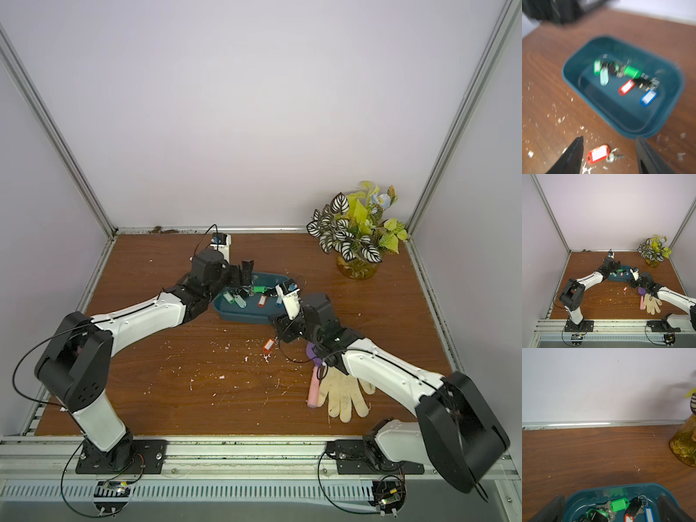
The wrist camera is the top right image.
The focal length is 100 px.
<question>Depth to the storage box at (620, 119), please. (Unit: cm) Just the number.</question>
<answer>22.6</answer>
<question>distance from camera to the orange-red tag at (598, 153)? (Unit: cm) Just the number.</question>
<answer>19.6</answer>
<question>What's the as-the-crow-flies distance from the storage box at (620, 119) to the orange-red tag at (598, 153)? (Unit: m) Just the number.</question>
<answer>0.080</answer>
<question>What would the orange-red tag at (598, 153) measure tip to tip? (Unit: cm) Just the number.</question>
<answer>5.1</answer>
